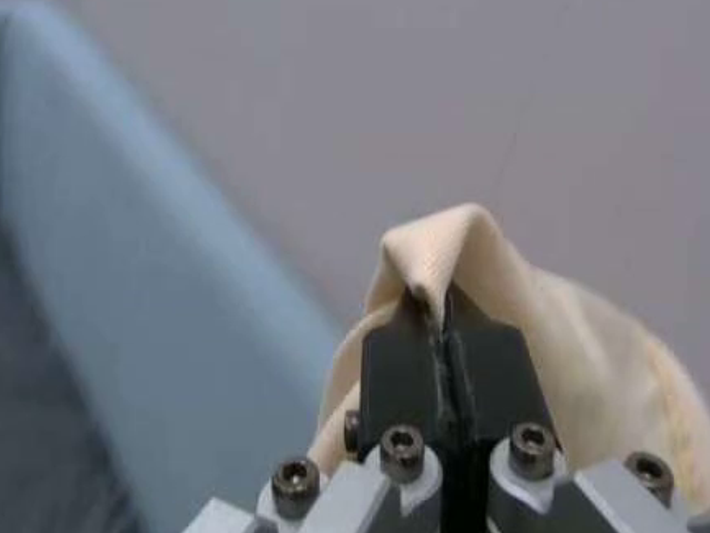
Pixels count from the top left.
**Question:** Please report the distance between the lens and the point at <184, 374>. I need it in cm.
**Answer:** ~81.3 cm

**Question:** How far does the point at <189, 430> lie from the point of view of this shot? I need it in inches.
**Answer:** ~31.7 in

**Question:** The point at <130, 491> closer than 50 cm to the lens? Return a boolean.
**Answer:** False

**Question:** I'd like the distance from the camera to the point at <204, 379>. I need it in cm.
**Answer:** ~78.0 cm

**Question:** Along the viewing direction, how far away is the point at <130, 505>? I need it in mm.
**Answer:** ~926 mm

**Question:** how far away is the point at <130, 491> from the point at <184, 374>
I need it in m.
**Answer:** ~0.259 m

